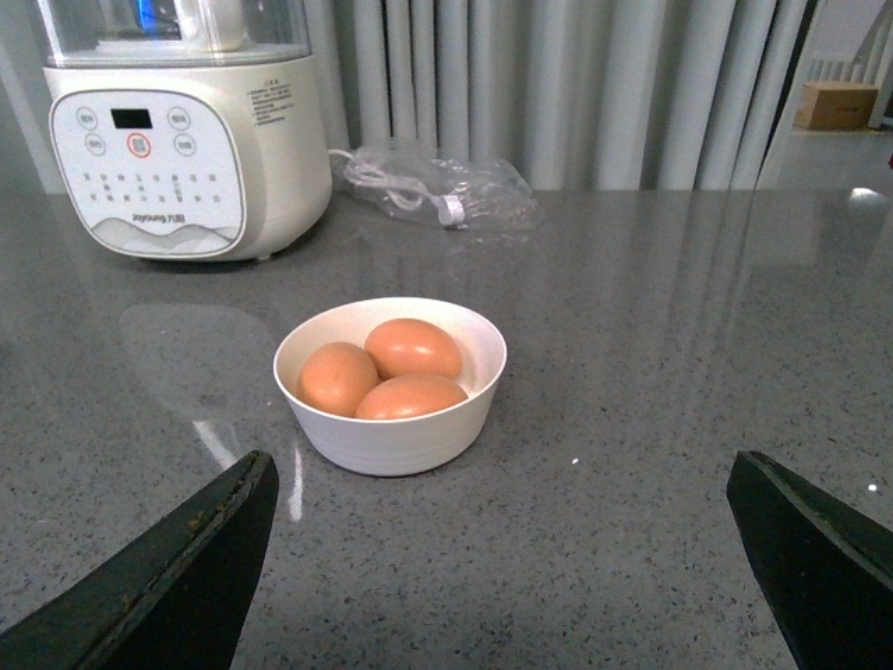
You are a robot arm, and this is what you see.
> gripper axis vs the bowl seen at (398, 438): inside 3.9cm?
no
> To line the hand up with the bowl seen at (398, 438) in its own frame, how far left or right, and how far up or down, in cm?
3.0cm left / 8.8cm down
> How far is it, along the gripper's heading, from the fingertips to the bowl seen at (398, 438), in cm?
about 11.3cm
